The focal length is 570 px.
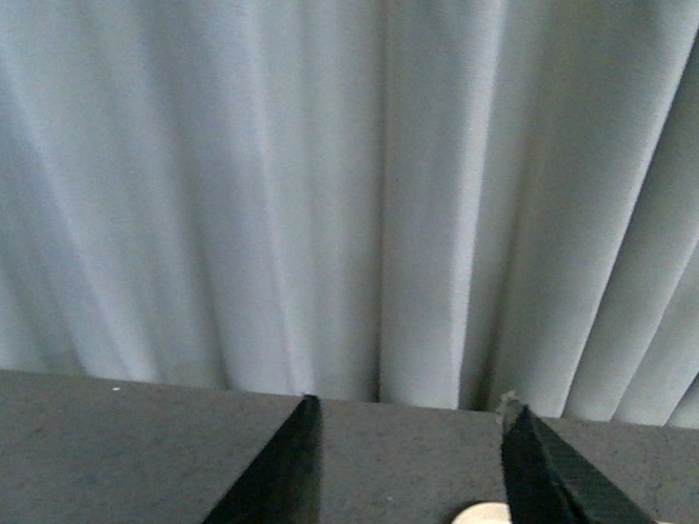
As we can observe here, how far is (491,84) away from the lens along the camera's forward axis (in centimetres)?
30.3

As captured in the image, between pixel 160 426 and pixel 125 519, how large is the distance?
86 millimetres

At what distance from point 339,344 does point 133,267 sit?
0.567 ft

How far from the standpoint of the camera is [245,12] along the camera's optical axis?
0.31 meters

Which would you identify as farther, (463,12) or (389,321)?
(389,321)

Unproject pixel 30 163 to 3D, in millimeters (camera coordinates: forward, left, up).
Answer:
(375, 208, 64)

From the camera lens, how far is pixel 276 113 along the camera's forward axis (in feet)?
1.16

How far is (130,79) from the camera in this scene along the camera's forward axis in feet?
1.23

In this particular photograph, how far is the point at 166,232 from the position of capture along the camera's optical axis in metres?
0.43

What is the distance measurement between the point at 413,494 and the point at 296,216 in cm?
20.7

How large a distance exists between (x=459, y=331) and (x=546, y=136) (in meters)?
0.14

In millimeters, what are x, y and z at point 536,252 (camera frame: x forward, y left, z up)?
(395, -130, 7)

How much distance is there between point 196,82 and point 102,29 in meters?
0.08

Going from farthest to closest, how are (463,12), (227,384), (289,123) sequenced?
(227,384) > (289,123) > (463,12)

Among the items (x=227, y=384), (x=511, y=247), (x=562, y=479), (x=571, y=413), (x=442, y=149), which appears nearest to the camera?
(x=562, y=479)

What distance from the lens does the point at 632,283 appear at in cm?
37.5

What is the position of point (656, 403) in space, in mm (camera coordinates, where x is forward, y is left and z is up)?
(434, -239, -110)

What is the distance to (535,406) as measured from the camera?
448 millimetres

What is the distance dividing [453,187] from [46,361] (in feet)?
1.32

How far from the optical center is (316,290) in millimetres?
436

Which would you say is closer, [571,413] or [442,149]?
[442,149]

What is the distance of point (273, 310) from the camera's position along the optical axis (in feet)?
1.38

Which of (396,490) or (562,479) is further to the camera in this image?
(396,490)
